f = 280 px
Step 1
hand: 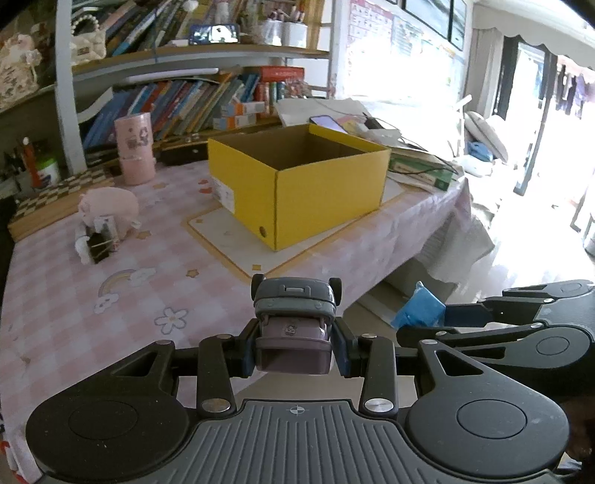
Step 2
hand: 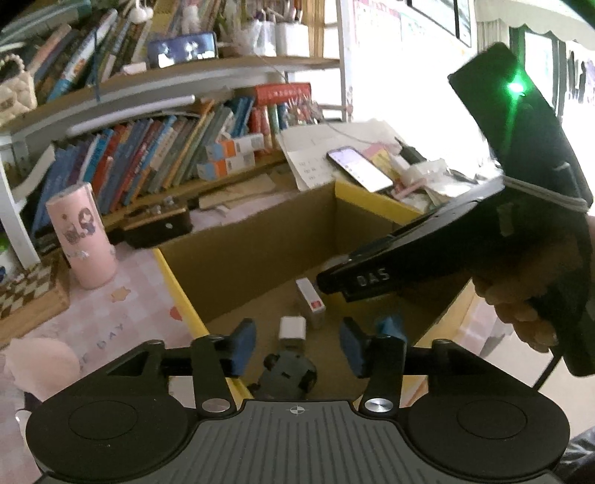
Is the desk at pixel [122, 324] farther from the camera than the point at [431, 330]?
yes
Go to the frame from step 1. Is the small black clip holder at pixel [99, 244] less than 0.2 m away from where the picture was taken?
no
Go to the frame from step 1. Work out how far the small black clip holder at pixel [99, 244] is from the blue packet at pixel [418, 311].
approximately 0.416 m
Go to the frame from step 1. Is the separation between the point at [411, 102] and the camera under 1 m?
no
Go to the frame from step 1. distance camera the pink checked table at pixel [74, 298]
approximately 0.284 m
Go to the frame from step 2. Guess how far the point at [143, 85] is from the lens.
approximately 0.464 m
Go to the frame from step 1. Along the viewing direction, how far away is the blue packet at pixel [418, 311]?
approximately 0.194 m
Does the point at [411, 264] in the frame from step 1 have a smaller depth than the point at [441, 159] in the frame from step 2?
no
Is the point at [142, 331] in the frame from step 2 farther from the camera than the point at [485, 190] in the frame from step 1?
no
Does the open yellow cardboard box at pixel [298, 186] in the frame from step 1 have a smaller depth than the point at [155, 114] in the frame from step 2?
yes
